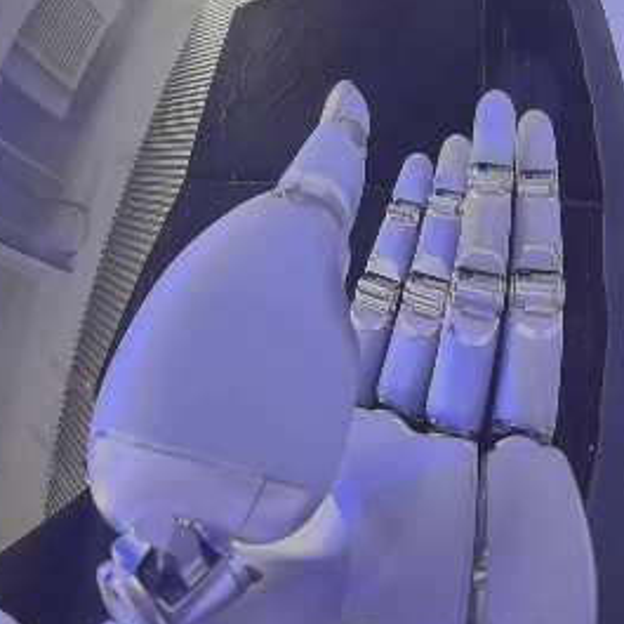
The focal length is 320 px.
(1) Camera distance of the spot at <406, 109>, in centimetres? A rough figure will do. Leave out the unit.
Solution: 74
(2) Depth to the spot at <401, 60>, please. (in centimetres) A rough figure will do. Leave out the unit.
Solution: 77
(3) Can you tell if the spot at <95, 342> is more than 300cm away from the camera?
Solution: No.
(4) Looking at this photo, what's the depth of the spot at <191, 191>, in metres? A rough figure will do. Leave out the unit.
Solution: 1.12
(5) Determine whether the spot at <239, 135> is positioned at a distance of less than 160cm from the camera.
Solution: Yes.
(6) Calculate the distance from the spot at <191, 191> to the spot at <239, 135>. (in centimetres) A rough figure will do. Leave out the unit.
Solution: 26
